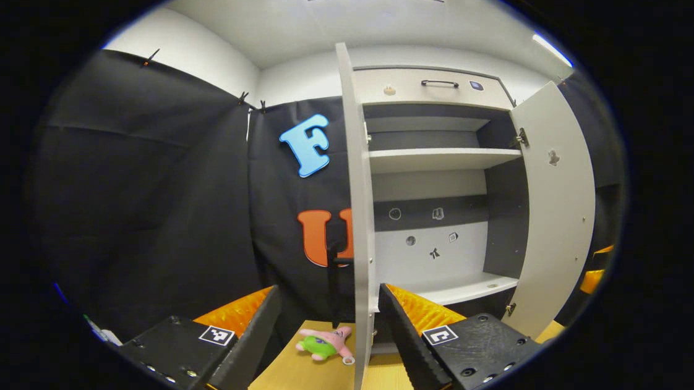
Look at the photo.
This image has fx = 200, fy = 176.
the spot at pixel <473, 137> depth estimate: 0.663 m
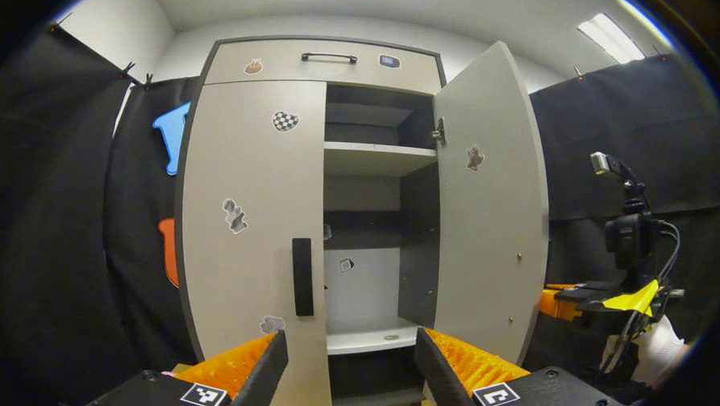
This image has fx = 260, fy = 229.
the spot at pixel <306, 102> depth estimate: 0.445 m
